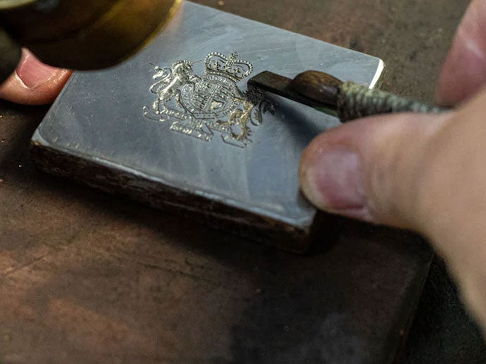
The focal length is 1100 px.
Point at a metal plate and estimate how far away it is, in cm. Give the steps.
Position in the image: (201, 124)
Edges: (35, 135), (377, 78)
Span in the image = sqrt((377 - 35)^2 + (135 - 78)^2) = 347 px
True span ≈ 8.7 cm
Depth = focal length * true span / span in the image = 1100 * 8.7 / 347 = 27.6 cm
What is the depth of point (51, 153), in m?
0.276
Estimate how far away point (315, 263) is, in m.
0.267
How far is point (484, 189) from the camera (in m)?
0.214
